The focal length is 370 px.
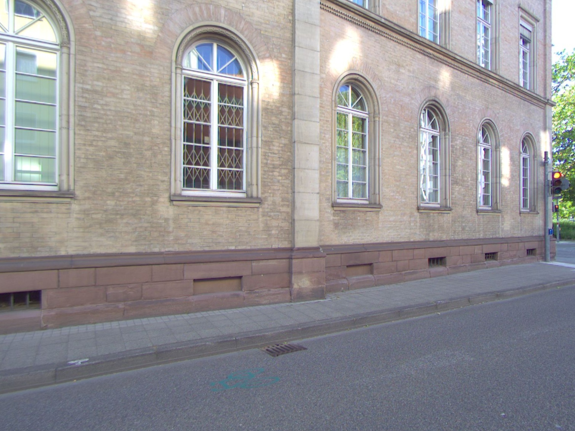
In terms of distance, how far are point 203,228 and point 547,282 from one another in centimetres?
860

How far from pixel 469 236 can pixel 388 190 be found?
3.96 meters

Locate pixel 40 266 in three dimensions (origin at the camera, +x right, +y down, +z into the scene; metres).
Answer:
(-3.32, 0.66, 5.12)

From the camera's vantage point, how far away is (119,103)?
567 cm

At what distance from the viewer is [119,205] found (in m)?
5.67

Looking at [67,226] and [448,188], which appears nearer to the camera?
[67,226]

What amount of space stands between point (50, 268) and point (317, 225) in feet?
15.1

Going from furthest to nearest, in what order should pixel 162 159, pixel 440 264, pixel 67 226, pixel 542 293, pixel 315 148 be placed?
pixel 440 264, pixel 542 293, pixel 315 148, pixel 162 159, pixel 67 226

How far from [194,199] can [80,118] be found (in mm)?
1951

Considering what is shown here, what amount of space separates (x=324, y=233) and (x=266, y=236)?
5.12ft

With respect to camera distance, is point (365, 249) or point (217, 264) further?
point (365, 249)

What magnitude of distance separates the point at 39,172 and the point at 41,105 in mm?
979

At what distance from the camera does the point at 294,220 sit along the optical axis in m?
6.93

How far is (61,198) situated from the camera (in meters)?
5.30

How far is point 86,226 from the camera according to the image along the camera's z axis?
216 inches

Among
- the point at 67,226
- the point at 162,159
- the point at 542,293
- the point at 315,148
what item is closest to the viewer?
the point at 67,226

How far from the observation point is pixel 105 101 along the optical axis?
5.54 m

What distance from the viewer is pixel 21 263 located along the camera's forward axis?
5.11 meters

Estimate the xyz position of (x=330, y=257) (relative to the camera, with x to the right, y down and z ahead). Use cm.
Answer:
(89, 83, 772)

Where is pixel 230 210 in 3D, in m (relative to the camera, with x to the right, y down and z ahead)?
(-0.98, -0.09, 6.45)

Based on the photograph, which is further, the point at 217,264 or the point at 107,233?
the point at 217,264

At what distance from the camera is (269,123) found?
6.79 m

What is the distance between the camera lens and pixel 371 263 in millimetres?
8490
